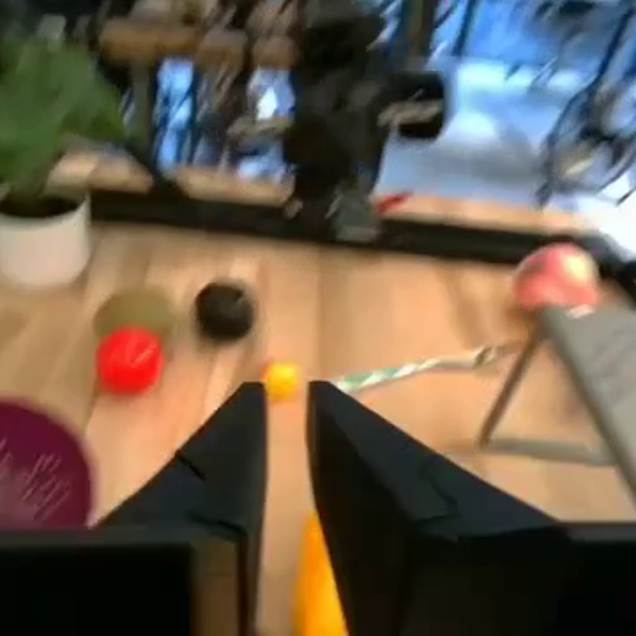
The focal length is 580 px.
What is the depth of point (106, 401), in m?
0.46
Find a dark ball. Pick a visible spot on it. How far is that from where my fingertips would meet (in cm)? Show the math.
Where the fingertips would meet: pixel (300, 414), depth ≈ 10.9 cm
Dark ball: pixel (223, 302), depth ≈ 51.4 cm
Forward = object depth - fingertip depth = 51.4 - 10.9 = 40.5 cm
Right of the fingertips ≈ -2.9 cm
Down from the fingertips ≈ -3.0 cm
Straight-line distance = √(forward² + right² + down²) = √(40.5² + (-2.9)² + (-3.0)²) = 40.7 cm
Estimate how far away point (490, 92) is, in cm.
371.0
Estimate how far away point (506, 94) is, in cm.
367.4
